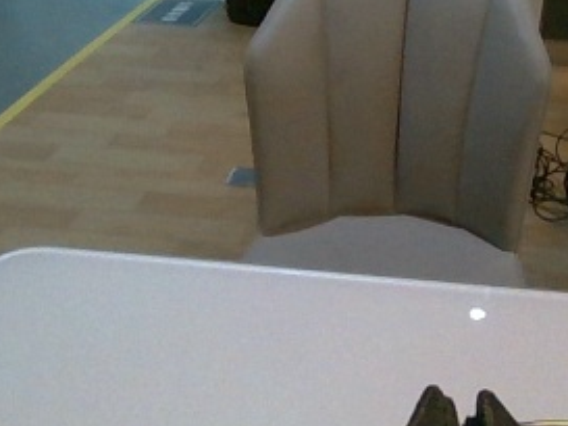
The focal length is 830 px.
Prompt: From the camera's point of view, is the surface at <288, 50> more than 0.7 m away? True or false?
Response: True.

